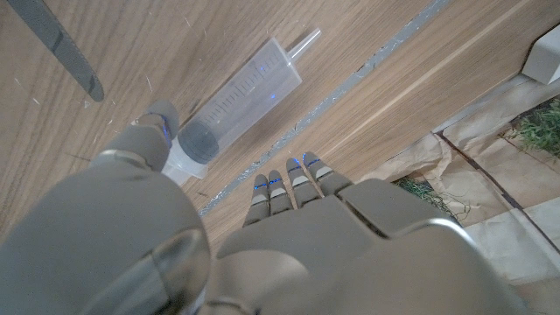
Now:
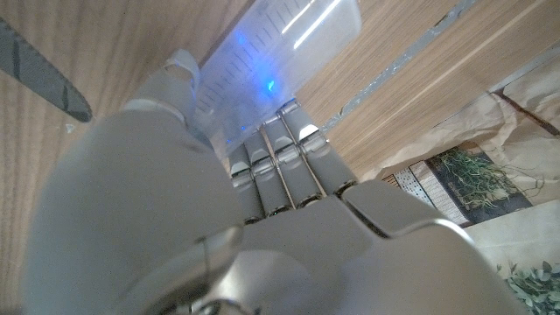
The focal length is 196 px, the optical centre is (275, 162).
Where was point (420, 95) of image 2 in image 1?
[365, 125]
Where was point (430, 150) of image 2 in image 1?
[387, 178]
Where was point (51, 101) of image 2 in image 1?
[80, 84]
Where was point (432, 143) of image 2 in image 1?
[389, 171]
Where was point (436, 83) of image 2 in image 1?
[376, 116]
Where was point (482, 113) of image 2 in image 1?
[427, 149]
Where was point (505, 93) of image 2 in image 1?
[444, 134]
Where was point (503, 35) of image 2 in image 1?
[422, 86]
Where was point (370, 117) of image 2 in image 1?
[324, 137]
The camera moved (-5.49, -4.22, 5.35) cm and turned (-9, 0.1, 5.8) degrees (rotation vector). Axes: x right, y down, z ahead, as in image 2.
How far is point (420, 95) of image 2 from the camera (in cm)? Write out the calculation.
Same point in image 1: (365, 125)
Lens distortion: small, but non-square pixels can throw off triangulation
Depth by eye: about 27.4 cm
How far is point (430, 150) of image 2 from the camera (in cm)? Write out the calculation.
Same point in image 1: (387, 178)
Lens distortion: small
Without the rotation = (387, 178) rotated by (9, -0.1, -5.8) degrees = (386, 136)
Parallax in x = 386 - 430 = -44 px
Pixels from centre = 386 - 275 = 111 px
Depth = (focal length * move right - pixels from centre * move ahead) / parallax = (196 * (-5.49) - 111 * 5.35) / (-44) = (-1076.04 - 593.85) / (-44) = -1669.89 / (-44) = 38.0 cm
